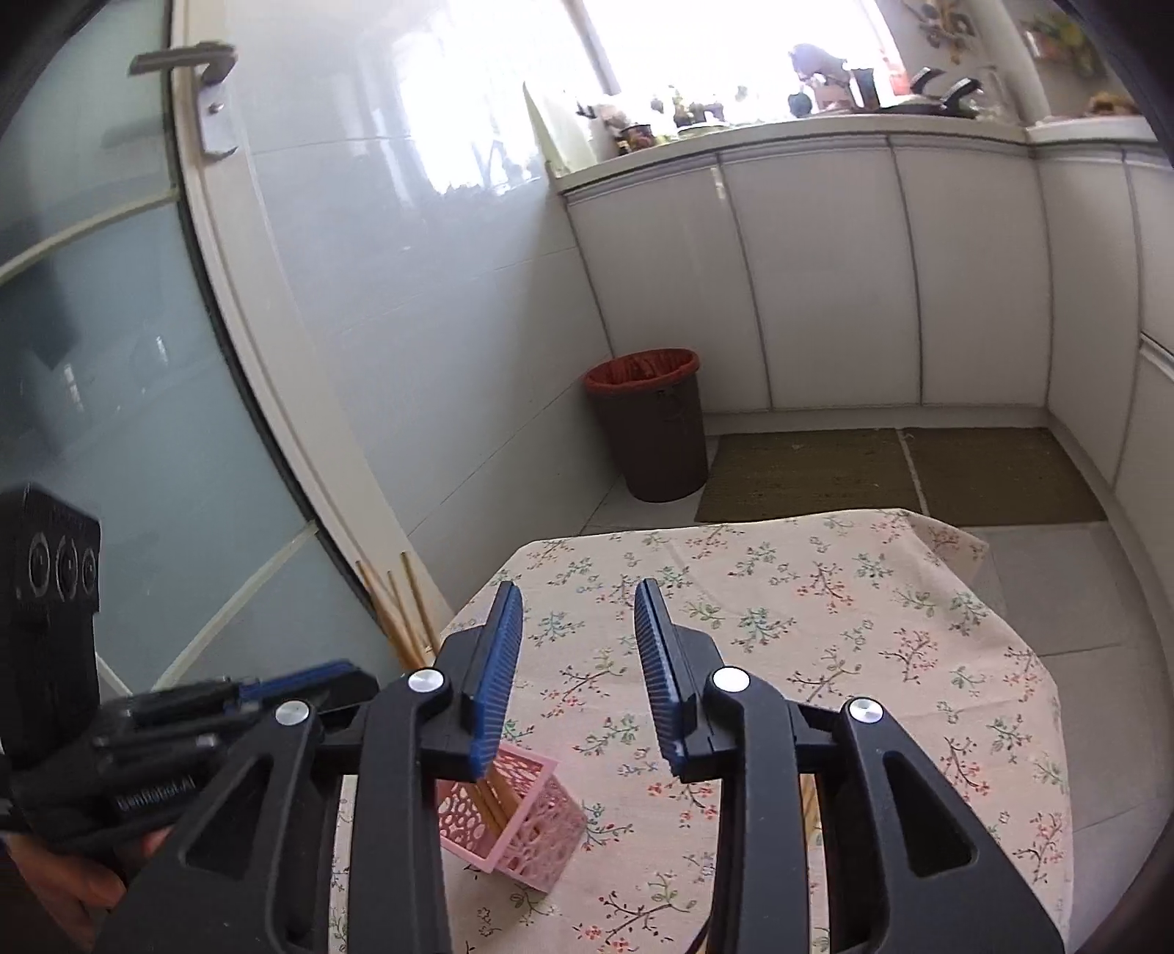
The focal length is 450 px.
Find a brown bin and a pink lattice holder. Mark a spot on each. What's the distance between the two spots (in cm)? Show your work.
Brown bin: pixel (646, 398), depth: about 89.0 cm
Pink lattice holder: pixel (536, 846), depth: about 20.1 cm
Difference in the image plane: about 41.7 cm
Depth difference = 89.0 - 20.1 = 68.9 cm
Distance = sqrt(difference in the image plane^2 + depth difference^2) = sqrt(41.7^2 + 68.9^2) = 80.5 cm
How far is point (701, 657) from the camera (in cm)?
8.7
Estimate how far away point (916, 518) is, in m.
0.396
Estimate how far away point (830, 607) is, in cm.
34.4
